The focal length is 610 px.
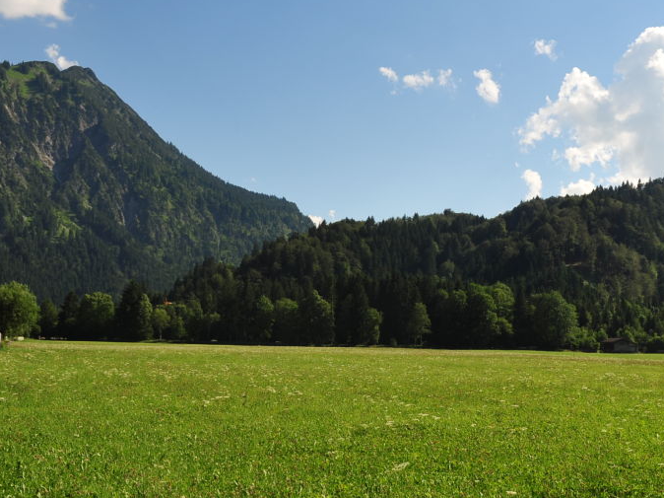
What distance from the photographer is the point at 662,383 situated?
39.8 meters

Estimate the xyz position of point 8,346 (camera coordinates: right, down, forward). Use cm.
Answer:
(-3807, 1152, 8103)

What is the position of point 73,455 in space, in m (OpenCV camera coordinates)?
(-6.58, 5.34, 17.56)

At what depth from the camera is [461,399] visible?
2951 centimetres

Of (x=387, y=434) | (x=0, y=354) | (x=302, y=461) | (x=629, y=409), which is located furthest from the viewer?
(x=0, y=354)

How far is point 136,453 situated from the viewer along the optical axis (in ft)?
58.3

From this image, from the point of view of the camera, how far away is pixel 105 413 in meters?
25.2

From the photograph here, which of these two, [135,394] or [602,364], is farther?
[602,364]

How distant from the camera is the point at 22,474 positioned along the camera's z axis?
15427 mm

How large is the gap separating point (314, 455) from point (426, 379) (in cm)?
2611

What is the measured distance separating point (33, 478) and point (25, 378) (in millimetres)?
26724

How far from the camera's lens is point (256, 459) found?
55.1 feet

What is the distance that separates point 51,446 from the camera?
61.4 feet

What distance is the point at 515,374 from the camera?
47.4m

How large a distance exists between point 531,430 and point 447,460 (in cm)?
551

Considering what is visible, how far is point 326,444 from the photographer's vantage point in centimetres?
1860

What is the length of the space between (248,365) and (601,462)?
141 ft

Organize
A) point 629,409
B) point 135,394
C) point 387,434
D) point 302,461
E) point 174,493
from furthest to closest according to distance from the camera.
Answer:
point 135,394 → point 629,409 → point 387,434 → point 302,461 → point 174,493

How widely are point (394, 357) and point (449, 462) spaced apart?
65.3m

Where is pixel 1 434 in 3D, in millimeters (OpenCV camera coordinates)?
(-9777, 5548, 20591)

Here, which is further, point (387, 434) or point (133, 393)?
point (133, 393)

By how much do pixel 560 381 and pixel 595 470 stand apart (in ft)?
91.5

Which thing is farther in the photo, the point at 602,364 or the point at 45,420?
the point at 602,364
